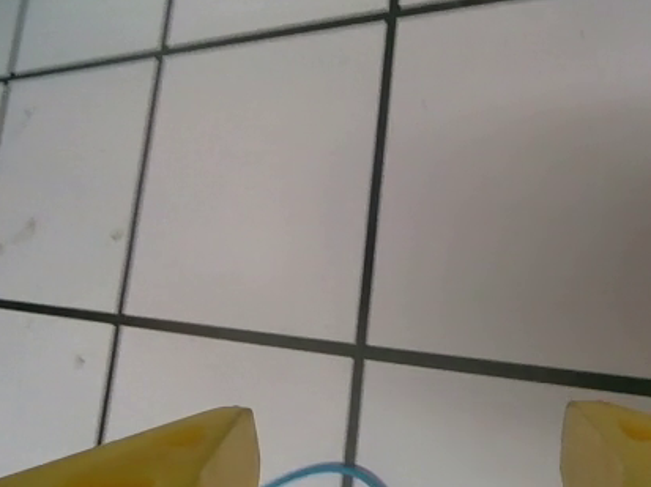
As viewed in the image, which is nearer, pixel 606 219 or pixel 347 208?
pixel 606 219

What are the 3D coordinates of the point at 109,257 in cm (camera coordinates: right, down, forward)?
(-7.8, 0.5, 23.8)

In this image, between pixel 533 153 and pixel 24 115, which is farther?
pixel 24 115

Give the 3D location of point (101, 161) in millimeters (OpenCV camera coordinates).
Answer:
(-86, -32, 250)

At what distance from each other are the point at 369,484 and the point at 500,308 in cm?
5.8

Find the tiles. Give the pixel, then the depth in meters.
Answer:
[409, 453], 0.162 meters

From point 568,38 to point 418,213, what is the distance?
60 mm

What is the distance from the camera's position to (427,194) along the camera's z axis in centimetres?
16.9

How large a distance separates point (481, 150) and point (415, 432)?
0.248 ft

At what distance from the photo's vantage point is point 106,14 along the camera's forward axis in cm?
26.3

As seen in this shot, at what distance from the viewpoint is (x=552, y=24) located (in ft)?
0.508

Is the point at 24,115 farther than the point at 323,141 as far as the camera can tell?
Yes

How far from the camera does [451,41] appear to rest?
171 millimetres

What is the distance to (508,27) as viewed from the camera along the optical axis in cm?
16.2

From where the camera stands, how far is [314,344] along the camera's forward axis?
18.3 centimetres

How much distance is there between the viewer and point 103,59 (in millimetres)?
259

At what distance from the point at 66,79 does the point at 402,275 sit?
0.597 feet

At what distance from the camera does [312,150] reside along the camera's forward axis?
0.193 m
